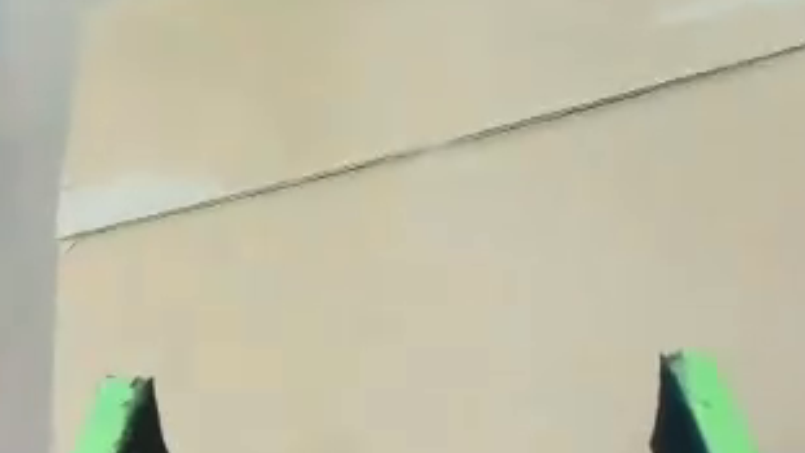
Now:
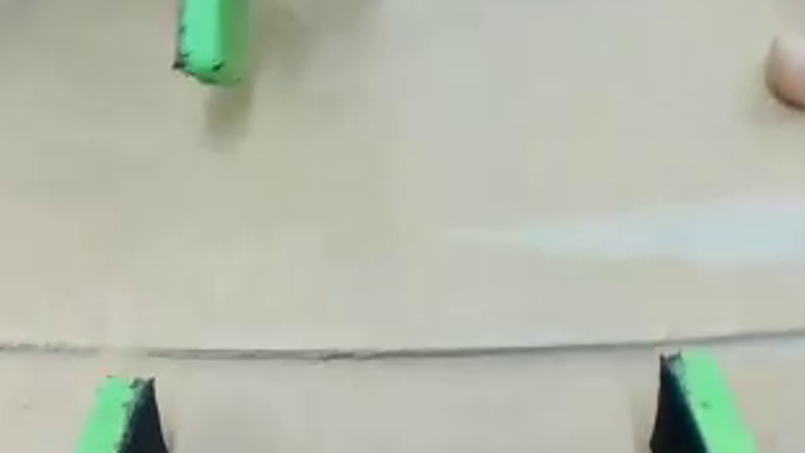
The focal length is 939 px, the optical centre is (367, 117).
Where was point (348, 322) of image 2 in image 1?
[566, 93]
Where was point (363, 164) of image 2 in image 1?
[551, 2]
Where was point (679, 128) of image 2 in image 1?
out of view
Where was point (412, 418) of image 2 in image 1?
[619, 136]
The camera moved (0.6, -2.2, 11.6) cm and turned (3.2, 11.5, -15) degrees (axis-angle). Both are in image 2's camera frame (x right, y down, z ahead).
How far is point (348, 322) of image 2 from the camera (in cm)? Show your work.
Match in image 1: (566, 93)
Lens distortion: small
With the camera's turn undone = (566, 93) rotated by (-3.2, -11.5, 15) degrees = (369, 172)
Parallax in y = 172 - 322 = -150 px
Pixels from centre = 172 - 117 = 55 px
Depth = (focal length * move down - pixels from centre * move ahead) / parallax = (939 * (-2.2) - 55 * 11.6) / (-150) = (-2065.8 - 638) / (-150) = -2703.8 / (-150) = 18.0 cm
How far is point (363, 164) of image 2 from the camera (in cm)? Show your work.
Match in image 1: (551, 2)
Lens distortion: small
With the camera's turn undone = (551, 2) rotated by (-3.2, -11.5, 15) degrees = (378, 82)
Parallax in y = 82 - 164 = -82 px
Pixels from centre = 82 - 117 = -35 px
Depth = (focal length * move down - pixels from centre * move ahead) / parallax = (939 * (-2.2) - (-35) * 11.6) / (-82) = (-2065.8 - (-406)) / (-82) = -1659.8 / (-82) = 20.2 cm
